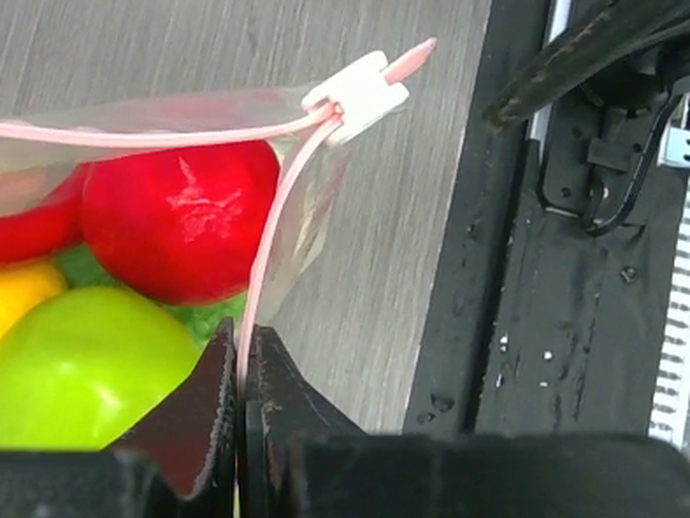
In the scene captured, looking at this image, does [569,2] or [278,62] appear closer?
[278,62]

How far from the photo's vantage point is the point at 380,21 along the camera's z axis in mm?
458

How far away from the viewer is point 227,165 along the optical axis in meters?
0.221

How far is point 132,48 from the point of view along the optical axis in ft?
1.412

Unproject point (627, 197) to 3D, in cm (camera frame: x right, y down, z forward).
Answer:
(17.4, -3.8, 44.9)

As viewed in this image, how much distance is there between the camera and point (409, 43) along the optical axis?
0.459 metres

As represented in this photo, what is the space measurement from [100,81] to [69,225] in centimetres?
21.9

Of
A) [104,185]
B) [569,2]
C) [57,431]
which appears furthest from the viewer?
[569,2]

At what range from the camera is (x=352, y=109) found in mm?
110

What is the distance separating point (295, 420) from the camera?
9.2 centimetres

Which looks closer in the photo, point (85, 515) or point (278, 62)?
point (85, 515)

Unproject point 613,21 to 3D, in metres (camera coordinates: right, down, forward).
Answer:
(0.043, -0.039, 0.117)

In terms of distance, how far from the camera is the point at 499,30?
0.477 meters

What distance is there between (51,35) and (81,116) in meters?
0.062

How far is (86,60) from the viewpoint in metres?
0.425

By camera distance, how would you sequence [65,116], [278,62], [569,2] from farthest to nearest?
1. [569,2]
2. [278,62]
3. [65,116]

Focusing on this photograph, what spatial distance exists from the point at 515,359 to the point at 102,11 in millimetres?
344

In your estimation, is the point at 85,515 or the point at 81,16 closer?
the point at 85,515

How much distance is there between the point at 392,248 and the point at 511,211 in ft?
0.276

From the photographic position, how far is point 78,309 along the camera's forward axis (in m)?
0.213

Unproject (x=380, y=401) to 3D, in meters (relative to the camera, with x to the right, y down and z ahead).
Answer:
(0.020, 0.086, 0.425)

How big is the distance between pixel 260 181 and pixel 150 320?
0.058 metres

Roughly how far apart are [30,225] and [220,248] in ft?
0.231
